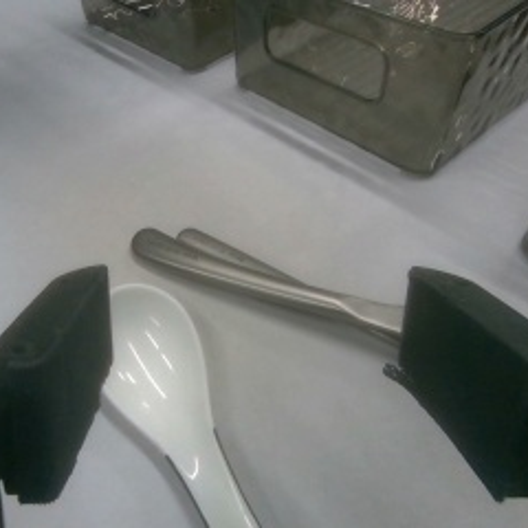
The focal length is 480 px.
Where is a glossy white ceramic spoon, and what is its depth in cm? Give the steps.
Pixel: (159, 364)
Edges: (126, 285), (193, 502)
Size in pixels = sqrt((193 - 126)^2 + (502 - 285)^2) = 227 px
True size: about 8.7 cm
Depth = focal length * true size / size in pixels = 480 * 8.7 / 227 = 18.4 cm
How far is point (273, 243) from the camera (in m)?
0.23
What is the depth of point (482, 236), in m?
0.23
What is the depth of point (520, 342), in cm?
7.1
